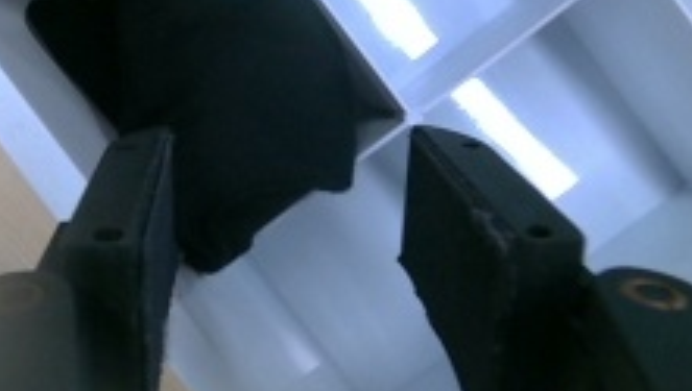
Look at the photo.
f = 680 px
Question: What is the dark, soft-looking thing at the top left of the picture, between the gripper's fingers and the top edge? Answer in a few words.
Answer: A piece of black fabric

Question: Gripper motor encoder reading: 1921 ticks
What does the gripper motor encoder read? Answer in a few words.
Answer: 1921 ticks

Question: What's the camera's distance to the black cloth at pixel (227, 60) (cm)? Roughly is fine. Leave out the unit.
Answer: 14

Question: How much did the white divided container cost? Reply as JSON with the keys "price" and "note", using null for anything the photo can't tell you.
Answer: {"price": null, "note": "The photo does not show what the container cost."}

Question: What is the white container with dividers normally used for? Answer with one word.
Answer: Storage

